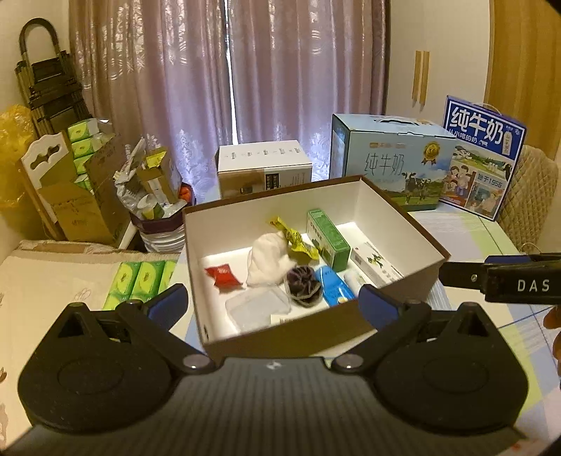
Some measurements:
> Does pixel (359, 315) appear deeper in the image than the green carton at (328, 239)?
No.
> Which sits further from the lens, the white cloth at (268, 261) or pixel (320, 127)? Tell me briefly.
Pixel (320, 127) is further away.
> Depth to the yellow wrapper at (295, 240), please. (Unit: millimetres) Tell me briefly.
Roughly 434 mm.
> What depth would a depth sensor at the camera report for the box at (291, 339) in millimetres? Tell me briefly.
Estimated at 269 mm.
